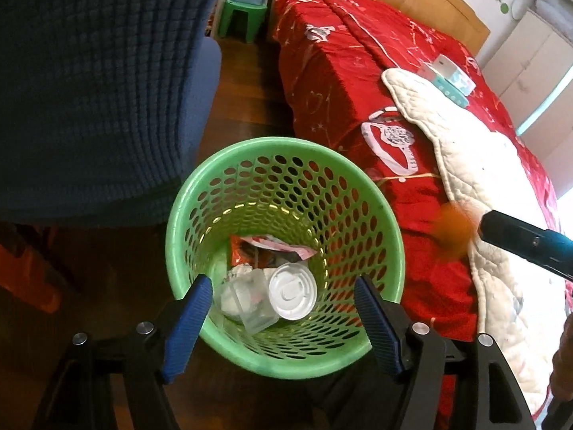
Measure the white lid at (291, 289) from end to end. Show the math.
Actual span ≈ 9.1 cm
Endpoints: (289, 263), (295, 320)
Span in pixels = √((295 − 289)² + (320 − 263)²) = 57 px
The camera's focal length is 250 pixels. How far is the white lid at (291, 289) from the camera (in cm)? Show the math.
Depth = focal length × actual span ÷ span in pixels = 250 × 9.1 ÷ 57 = 39.9 cm
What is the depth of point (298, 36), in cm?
72.0
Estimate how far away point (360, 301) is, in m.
0.106
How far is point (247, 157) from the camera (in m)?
0.278
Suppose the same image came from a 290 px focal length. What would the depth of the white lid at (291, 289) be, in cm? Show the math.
Depth = focal length × actual span ÷ span in pixels = 290 × 9.1 ÷ 57 = 46.3 cm
